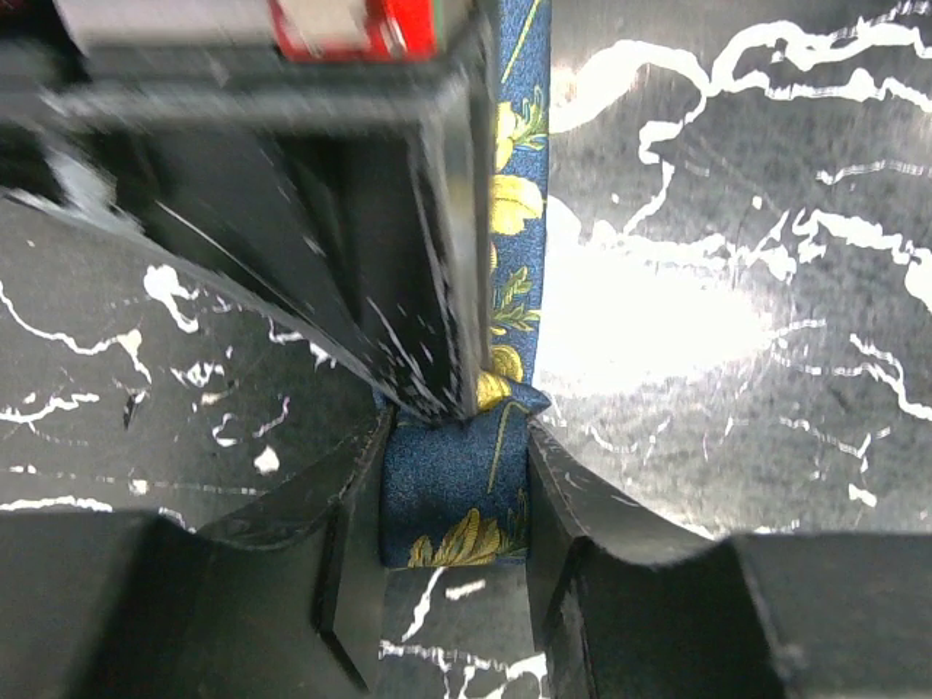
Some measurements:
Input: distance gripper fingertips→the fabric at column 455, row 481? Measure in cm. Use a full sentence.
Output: The fabric at column 455, row 481 sits 3.1 cm from the gripper's fingertips.
